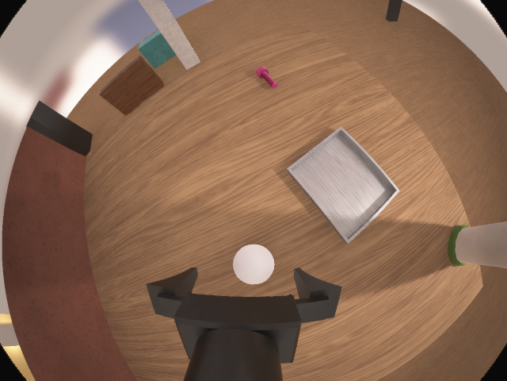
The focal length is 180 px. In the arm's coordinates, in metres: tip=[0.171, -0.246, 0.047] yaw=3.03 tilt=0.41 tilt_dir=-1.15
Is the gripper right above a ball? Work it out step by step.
Ball: at (253, 264)
Where the gripper would land: (264, 260)
Gap right in the image ~ -0.014 m
Gap up in the image ~ -0.006 m
Image right, in the arm's axes = (cos(yaw), sin(yaw)) = (cos(3.03), sin(3.03)) = (-0.994, 0.111)
Image up, in the arm's axes = (-sin(yaw), cos(yaw)) = (-0.111, -0.994)
Move = gap right * image right + gap up * image up = -0.014 * (-0.994, 0.111) + (-0.006) * (-0.111, -0.994) = (0.015, 0.004) m
New position = tip + move = (0.171, -0.246) + (0.015, 0.004) = (0.186, -0.242) m
Distance to move = sqrt(0.015**2 + 0.004**2) = 0.016 m
Lined up (within 0.02 m)? 0.016 < 0.02, so yes
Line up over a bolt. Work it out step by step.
Bolt: at (264, 74)
Where the gripper would land: (264, 260)
Gap right in the image ~ 0.006 m
Gap up in the image ~ 0.417 m
Image right, in the arm's axes = (cos(yaw), sin(yaw)) = (cos(3.03), sin(3.03)) = (-0.994, 0.111)
Image up, in the arm's axes = (-sin(yaw), cos(yaw)) = (-0.111, -0.994)
Move = gap right * image right + gap up * image up = 0.006 * (-0.994, 0.111) + 0.417 * (-0.111, -0.994) = (-0.052, -0.414) m
New position = tip + move = (0.171, -0.246) + (-0.052, -0.414) = (0.119, -0.660) m
Distance to move = sqrt((-0.052)**2 + (-0.414)**2) = 0.417 m
Lined up to begin with (within 0.02 m)? 0.417 >= 0.02, so no
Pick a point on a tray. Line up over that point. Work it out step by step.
Tray: at (344, 183)
Where the gripper would land: (264, 260)
Gap right in the image ~ 0.142 m
Gap up in the image ~ 0.124 m
Image right, in the arm's axes = (cos(yaw), sin(yaw)) = (cos(3.03), sin(3.03)) = (-0.994, 0.111)
Image up, in the arm's axes = (-sin(yaw), cos(yaw)) = (-0.111, -0.994)
Move = gap right * image right + gap up * image up = 0.142 * (-0.994, 0.111) + 0.124 * (-0.111, -0.994) = (-0.155, -0.107) m
New position = tip + move = (0.171, -0.246) + (-0.155, -0.107) = (0.016, -0.353) m
Distance to move = sqrt((-0.155)**2 + (-0.107)**2) = 0.188 m
Lined up to begin with (within 0.02 m)? 0.188 >= 0.02, so no
